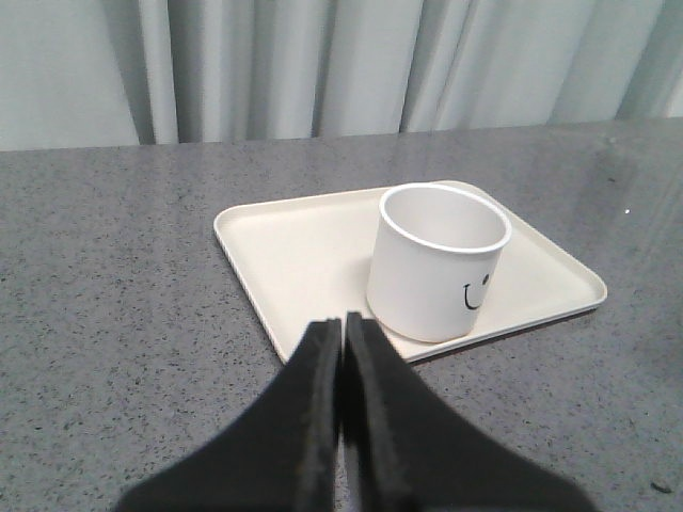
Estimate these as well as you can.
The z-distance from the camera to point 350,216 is 20.4 inches.
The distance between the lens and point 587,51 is 33.5 inches.
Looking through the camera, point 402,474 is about 2.4 inches away.
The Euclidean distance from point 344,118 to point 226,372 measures 18.4 inches.
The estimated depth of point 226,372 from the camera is 13.1 inches.
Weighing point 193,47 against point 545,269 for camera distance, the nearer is point 545,269.
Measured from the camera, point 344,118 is 28.4 inches away.
